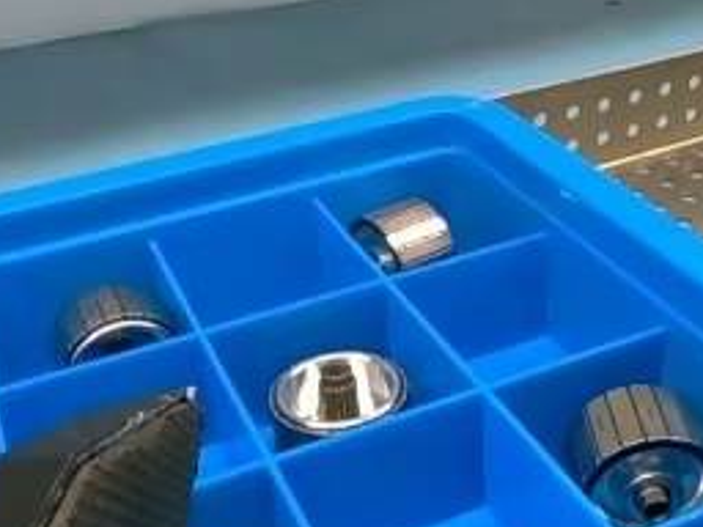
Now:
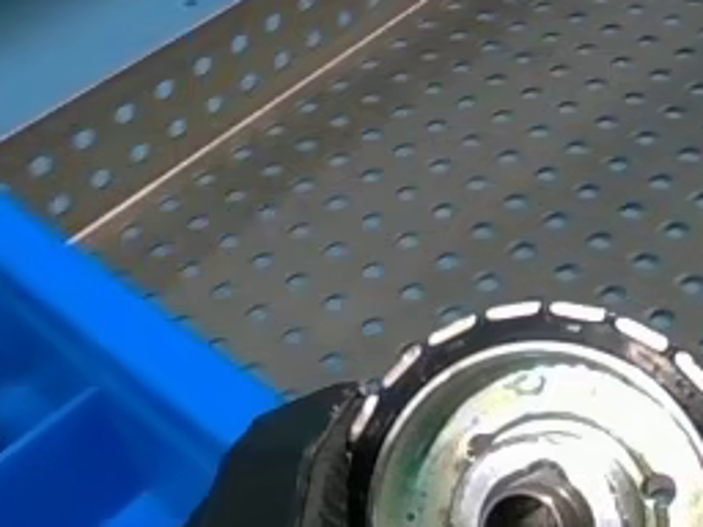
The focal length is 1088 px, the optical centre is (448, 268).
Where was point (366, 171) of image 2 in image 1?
out of view
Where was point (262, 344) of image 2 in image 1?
hidden
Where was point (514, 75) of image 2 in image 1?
out of view
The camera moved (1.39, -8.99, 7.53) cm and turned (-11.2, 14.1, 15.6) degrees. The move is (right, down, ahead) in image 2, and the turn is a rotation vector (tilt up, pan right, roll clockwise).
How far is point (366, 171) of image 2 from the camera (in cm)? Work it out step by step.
Match in image 1: out of view, so can't triangulate
Depth by eye ≈ 32.8 cm
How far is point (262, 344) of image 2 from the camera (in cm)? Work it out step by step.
Match in image 1: hidden, so can't triangulate
Depth by eye ≈ 27.8 cm
